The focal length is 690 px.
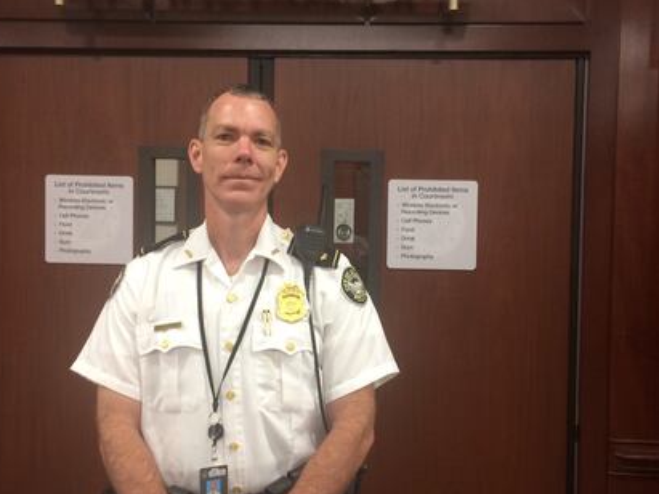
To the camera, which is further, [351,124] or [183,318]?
[351,124]

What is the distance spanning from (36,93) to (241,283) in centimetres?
119

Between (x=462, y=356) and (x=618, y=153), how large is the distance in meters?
0.80

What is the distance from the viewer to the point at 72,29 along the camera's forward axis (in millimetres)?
2219

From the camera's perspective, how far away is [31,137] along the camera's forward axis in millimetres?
2285

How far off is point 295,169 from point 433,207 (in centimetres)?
46

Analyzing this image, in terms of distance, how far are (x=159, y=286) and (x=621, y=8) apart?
160 centimetres

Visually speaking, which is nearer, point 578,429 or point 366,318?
point 366,318

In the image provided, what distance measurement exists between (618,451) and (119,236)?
1732 millimetres

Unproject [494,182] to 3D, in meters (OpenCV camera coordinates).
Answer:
(0.53, -0.21, 2.21)

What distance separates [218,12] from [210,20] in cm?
4

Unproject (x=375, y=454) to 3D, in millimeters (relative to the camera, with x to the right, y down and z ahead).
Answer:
(153, 680, 2247)

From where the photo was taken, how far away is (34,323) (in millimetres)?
2303

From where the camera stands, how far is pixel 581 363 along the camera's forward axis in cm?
217

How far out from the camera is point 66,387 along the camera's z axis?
2303 millimetres

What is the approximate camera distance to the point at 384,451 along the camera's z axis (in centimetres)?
224

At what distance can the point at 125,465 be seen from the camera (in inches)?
57.2

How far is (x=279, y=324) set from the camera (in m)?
1.52

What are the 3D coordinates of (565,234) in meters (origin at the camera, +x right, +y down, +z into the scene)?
(0.76, -0.04, 2.19)

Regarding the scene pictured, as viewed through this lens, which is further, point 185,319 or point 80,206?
point 80,206

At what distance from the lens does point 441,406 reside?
7.33ft
